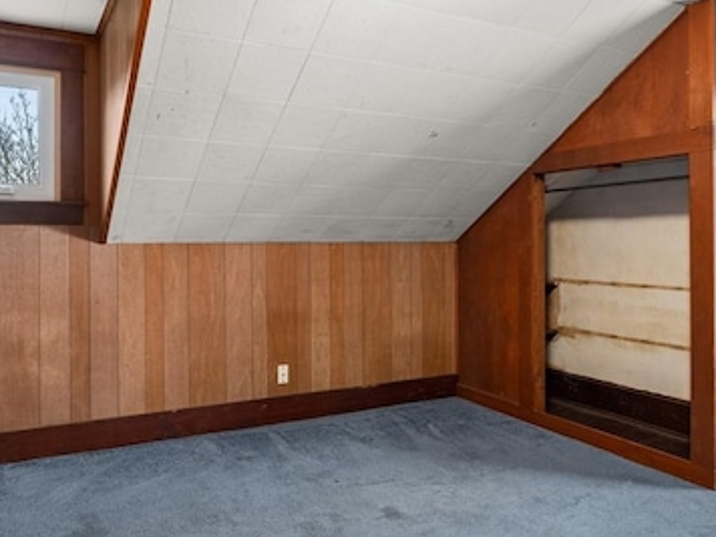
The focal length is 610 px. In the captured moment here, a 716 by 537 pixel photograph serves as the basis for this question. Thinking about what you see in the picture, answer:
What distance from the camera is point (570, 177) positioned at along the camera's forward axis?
12.8 ft

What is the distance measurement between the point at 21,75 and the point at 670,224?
367 centimetres

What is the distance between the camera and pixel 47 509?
2493mm

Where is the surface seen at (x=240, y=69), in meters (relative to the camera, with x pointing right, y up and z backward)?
(-0.47, 0.80, -2.42)

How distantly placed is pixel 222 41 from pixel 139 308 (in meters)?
1.67

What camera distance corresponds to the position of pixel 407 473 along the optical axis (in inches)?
116

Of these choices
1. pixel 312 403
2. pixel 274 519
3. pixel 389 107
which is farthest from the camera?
pixel 312 403

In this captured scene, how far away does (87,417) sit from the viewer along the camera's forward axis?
10.5 feet

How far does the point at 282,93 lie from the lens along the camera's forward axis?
2.60 m

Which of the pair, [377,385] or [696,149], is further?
[377,385]

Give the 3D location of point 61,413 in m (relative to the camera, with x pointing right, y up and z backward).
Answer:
(-1.54, -0.75, -3.14)

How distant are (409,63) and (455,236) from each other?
6.03 feet

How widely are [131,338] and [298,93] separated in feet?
5.44

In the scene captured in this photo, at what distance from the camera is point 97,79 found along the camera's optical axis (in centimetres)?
318

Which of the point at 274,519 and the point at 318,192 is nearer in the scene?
the point at 274,519

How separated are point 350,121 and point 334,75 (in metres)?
0.33

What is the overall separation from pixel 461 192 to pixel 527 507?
1879mm

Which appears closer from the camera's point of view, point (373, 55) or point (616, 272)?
point (373, 55)

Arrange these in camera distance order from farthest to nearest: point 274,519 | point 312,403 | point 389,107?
1. point 312,403
2. point 389,107
3. point 274,519

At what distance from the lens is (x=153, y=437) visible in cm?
337

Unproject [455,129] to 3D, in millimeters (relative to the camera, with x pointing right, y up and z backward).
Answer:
(503, 726, -3208)

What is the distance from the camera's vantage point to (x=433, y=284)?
170 inches

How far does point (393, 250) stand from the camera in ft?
13.7
